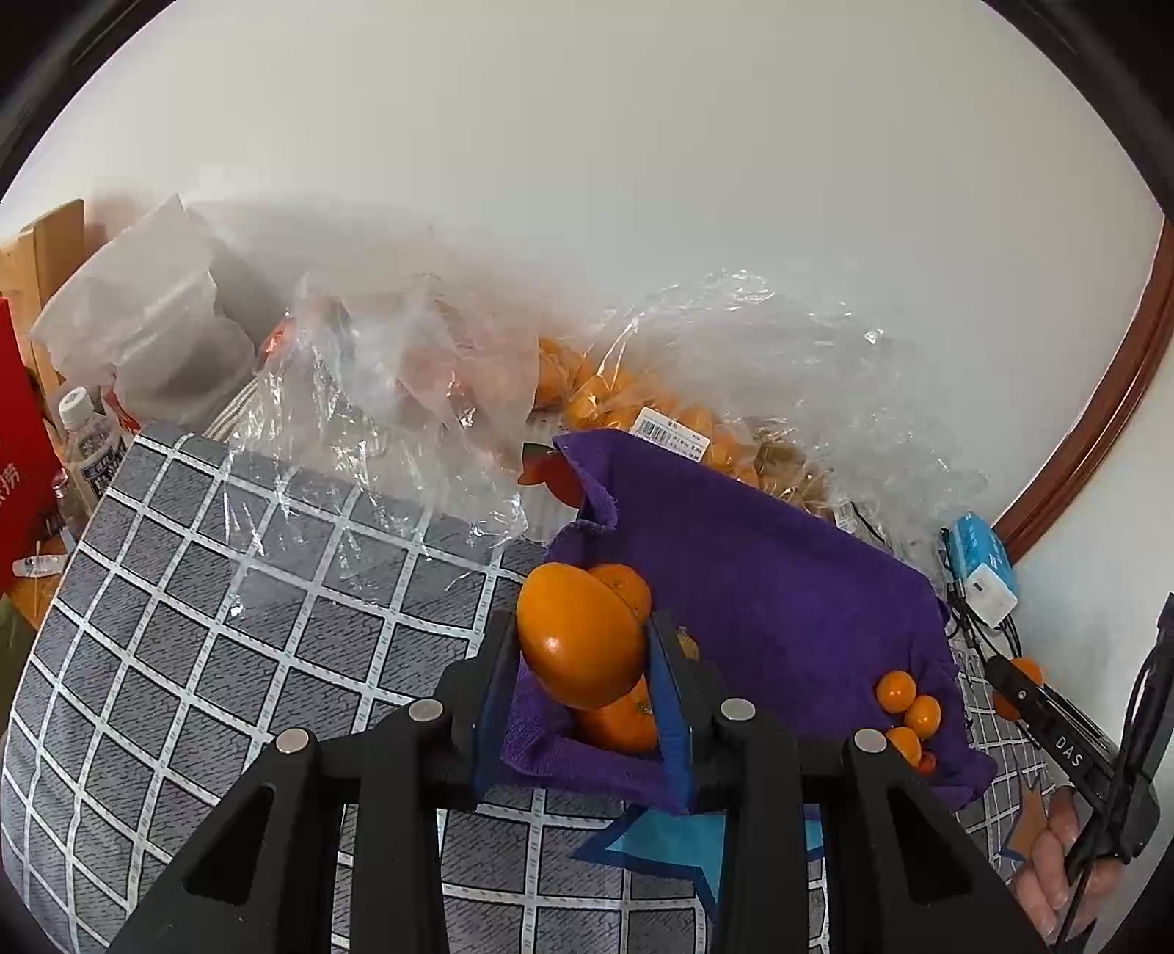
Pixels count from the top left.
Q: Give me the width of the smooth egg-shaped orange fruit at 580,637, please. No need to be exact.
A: about 30mm
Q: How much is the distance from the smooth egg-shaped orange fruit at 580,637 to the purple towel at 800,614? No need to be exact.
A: about 236mm
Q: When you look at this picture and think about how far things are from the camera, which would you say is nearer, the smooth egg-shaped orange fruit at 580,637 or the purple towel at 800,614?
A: the smooth egg-shaped orange fruit
